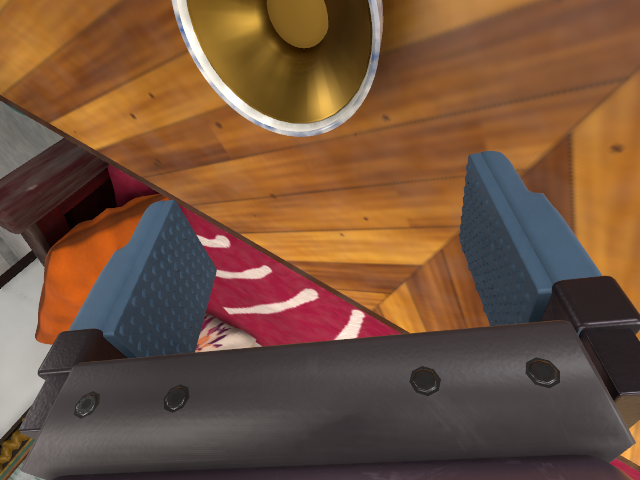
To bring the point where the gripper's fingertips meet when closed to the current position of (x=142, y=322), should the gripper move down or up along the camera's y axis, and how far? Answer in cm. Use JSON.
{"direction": "down", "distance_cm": 2.9}

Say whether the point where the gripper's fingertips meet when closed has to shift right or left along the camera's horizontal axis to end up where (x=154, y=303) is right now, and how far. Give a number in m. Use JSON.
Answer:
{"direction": "left", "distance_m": 0.048}

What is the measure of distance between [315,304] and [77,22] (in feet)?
2.181

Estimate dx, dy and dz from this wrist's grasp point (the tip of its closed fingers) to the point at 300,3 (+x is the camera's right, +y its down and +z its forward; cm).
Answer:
(-1.3, -13.8, 9.6)

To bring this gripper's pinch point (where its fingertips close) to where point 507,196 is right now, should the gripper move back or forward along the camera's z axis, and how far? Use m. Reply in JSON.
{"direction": "back", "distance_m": 0.037}

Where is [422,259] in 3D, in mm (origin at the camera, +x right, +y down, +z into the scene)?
(103, 20, 372)

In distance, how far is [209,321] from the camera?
3.908ft

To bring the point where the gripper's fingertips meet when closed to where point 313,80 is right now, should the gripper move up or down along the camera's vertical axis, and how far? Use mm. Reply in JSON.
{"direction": "up", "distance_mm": 97}

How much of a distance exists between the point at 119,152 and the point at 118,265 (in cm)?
43.3

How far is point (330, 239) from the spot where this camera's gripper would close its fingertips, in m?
0.282

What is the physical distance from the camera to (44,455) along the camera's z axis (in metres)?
0.063

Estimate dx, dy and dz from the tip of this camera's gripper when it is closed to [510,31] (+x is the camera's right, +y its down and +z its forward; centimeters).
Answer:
(10.6, -11.0, 7.6)

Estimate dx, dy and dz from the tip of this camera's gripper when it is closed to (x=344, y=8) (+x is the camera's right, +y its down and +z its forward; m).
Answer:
(0.012, -0.117, 0.067)

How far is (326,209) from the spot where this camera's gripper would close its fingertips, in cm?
25.0

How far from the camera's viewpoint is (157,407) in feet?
0.213

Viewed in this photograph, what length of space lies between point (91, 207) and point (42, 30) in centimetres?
59.3

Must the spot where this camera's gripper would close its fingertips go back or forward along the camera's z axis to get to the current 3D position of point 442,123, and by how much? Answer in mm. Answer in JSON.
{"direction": "forward", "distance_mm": 131}

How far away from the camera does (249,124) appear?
341 mm

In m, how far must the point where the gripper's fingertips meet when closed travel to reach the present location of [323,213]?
0.256

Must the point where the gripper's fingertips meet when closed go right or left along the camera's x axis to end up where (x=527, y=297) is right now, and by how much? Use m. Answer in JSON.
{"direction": "right", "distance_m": 0.043}
